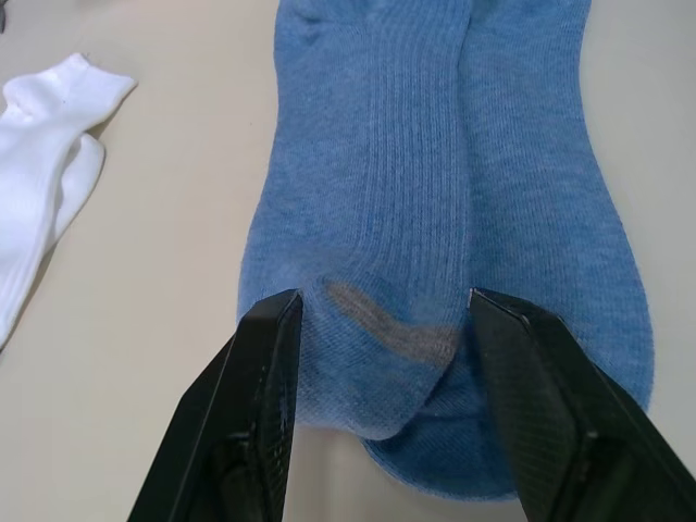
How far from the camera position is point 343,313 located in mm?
95

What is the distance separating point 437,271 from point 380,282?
1.4cm

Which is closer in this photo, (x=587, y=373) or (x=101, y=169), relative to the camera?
(x=587, y=373)

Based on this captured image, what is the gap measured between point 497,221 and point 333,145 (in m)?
0.05

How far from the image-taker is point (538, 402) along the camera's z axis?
0.217 feet

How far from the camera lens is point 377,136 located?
12.4 centimetres

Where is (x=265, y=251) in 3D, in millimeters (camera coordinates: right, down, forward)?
(-23, -2, 121)

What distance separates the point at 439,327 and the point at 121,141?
193mm

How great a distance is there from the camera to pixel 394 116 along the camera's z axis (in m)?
0.13

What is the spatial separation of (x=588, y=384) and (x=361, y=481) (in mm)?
65

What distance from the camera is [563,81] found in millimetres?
139

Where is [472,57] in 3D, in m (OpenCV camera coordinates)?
(0.041, -0.067, 0.141)

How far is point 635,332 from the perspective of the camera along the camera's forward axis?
94 millimetres

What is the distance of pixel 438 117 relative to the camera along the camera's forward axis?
12.5 cm

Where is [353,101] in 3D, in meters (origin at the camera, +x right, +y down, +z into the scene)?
(0.002, -0.050, 0.134)

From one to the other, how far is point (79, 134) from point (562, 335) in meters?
0.24

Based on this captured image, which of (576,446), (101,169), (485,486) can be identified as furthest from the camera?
(101,169)

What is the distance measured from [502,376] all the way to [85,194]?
0.650 ft

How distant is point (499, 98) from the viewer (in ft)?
0.43

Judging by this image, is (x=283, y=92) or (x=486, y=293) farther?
(x=283, y=92)

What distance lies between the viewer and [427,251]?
0.343ft

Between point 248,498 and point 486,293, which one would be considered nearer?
point 248,498

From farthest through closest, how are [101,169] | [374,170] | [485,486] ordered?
[101,169] > [374,170] > [485,486]
